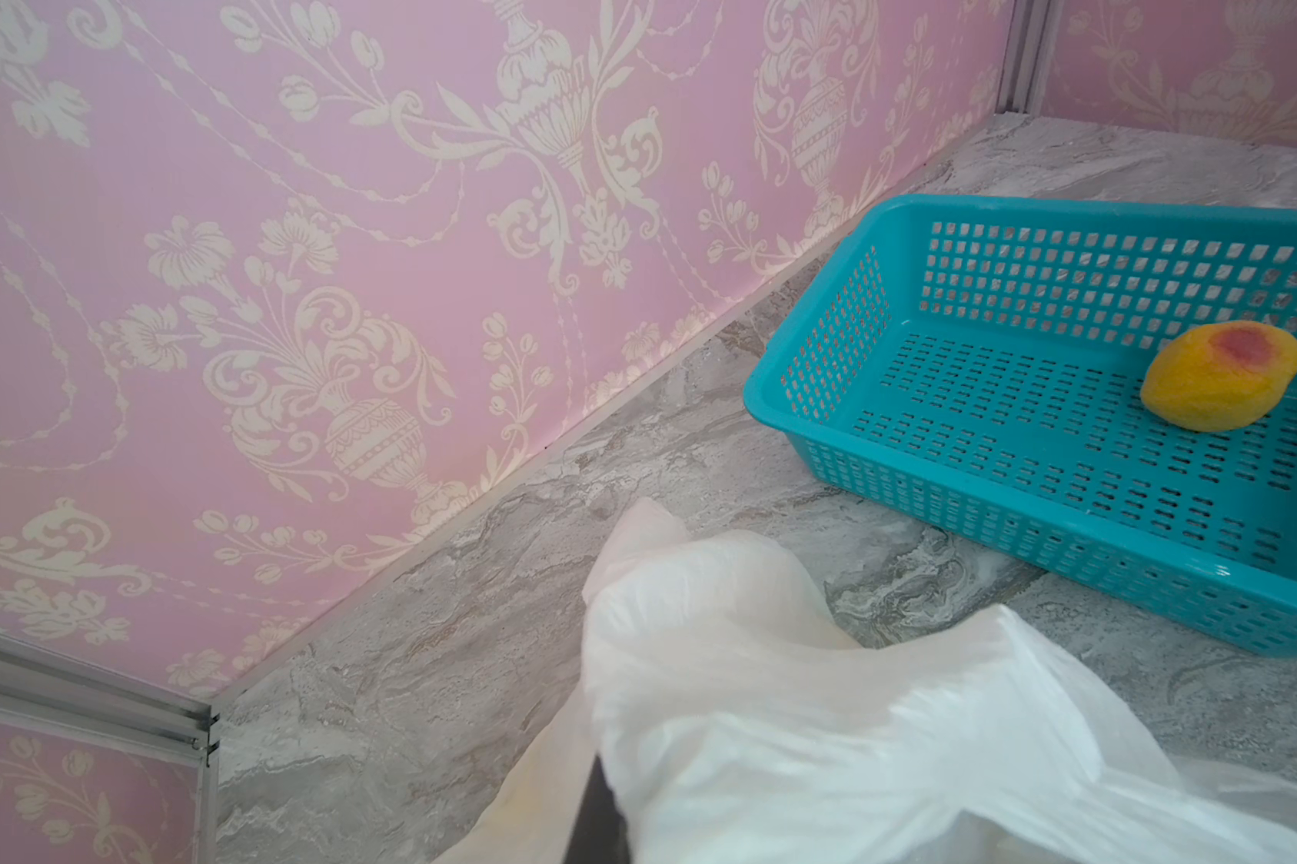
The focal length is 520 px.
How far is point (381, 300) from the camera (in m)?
0.44
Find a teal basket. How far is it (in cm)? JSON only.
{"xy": [944, 379], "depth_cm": 47.2}
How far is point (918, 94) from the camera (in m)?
0.63
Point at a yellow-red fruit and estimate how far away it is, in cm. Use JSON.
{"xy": [1221, 373], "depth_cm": 34.4}
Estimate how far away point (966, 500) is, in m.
0.33
